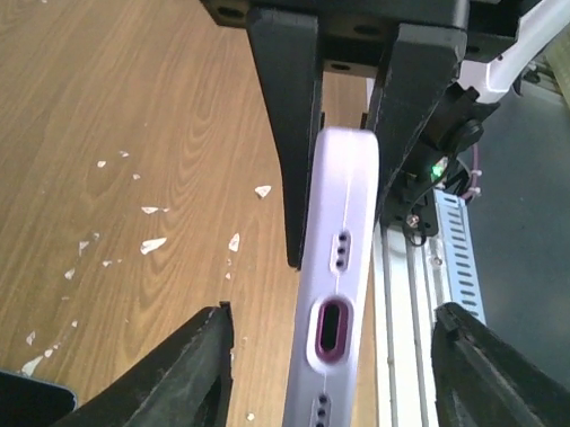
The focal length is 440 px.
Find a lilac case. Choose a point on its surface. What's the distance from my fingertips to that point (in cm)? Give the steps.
Where the fingertips would meet: at (331, 332), depth ≈ 9.5 cm
Lilac case: at (343, 190), depth ≈ 8.7 cm
Forward = object depth − fingertip depth = 8.7 − 9.5 = -0.8 cm
Right of the fingertips ≈ 0.2 cm
Down from the fingertips ≈ -3.1 cm
Distance = √(forward² + right² + down²) = √((-0.8)² + 0.2² + (-3.1)²) = 3.2 cm
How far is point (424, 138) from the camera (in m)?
0.474
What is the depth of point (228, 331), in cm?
7.9
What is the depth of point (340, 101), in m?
0.574
